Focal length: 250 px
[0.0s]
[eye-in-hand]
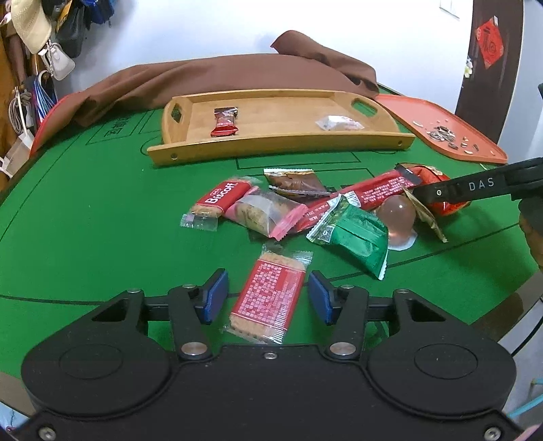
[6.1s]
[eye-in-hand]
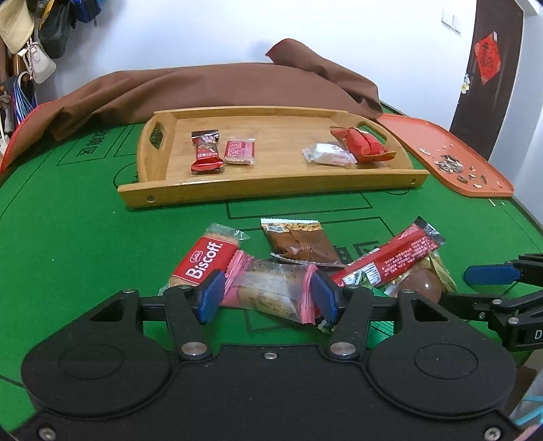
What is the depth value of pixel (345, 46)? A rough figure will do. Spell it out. eighty-seven centimetres
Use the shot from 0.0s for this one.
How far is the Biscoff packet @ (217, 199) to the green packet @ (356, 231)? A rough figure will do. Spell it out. twelve centimetres
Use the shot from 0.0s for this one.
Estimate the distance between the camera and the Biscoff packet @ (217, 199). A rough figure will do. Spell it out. twenty-two centimetres
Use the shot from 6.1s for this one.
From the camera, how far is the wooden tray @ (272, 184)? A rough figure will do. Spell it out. twenty-five centimetres
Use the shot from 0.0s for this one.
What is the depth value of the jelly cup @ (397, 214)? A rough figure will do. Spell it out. nineteen centimetres
